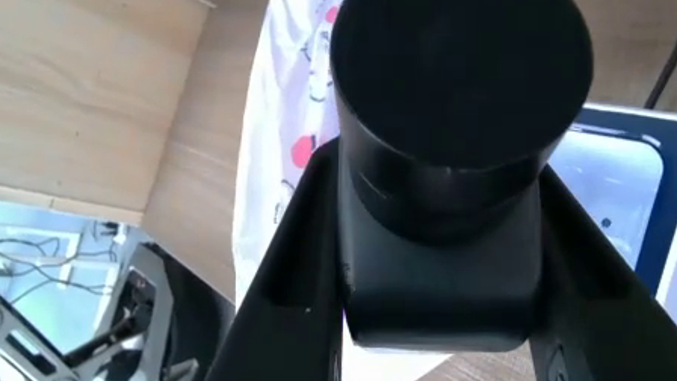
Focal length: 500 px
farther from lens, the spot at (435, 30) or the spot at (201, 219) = The spot at (201, 219).
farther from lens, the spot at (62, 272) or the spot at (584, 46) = The spot at (62, 272).
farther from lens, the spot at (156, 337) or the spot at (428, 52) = The spot at (156, 337).
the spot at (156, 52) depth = 26.9 inches.
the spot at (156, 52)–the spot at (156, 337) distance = 45.7 inches.
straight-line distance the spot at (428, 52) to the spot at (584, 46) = 0.8 inches.
